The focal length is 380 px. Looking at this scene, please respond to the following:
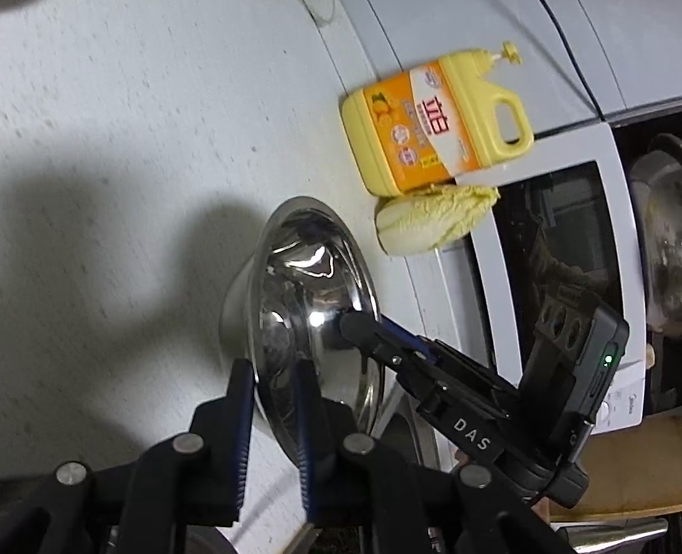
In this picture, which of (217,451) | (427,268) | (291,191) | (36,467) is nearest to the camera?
(217,451)

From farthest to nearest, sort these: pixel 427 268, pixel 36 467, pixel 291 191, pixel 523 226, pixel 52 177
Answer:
pixel 427 268 > pixel 523 226 > pixel 291 191 > pixel 52 177 > pixel 36 467

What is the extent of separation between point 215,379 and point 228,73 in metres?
0.24

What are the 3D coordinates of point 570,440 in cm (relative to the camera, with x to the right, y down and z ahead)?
(11.8, 8.0, 15.4)

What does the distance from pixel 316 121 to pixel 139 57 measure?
8.74 inches

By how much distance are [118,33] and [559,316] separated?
0.32 m

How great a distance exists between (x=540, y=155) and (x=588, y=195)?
0.260 ft

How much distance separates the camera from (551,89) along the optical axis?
39.7 centimetres

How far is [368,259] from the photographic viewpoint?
1.406 ft

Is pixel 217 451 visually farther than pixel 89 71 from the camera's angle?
No

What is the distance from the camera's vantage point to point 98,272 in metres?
0.16

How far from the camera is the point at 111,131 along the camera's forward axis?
171mm

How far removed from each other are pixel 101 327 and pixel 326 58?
0.46 m

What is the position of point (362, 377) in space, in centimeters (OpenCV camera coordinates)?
(1.3, 5.8, 21.8)

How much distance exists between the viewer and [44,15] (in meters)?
0.13

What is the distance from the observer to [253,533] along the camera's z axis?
208mm

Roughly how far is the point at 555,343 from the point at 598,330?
0.04 meters

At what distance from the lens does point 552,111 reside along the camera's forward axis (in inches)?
15.98

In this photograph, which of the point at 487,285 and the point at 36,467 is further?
the point at 487,285

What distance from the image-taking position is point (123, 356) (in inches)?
6.30

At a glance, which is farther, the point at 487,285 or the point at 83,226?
the point at 487,285

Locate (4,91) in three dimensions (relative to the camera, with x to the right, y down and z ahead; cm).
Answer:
(-15.8, -9.2, 11.3)

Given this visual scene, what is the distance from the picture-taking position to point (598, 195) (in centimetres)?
39.0
